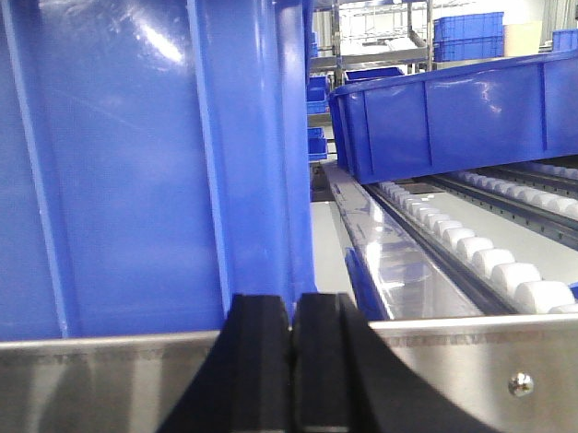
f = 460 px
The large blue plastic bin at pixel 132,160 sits 17.0 centimeters from the camera.
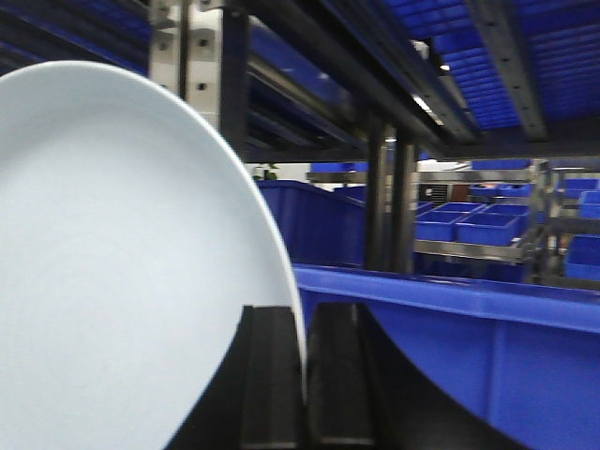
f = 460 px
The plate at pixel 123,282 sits 15.1 centimeters from the camera.
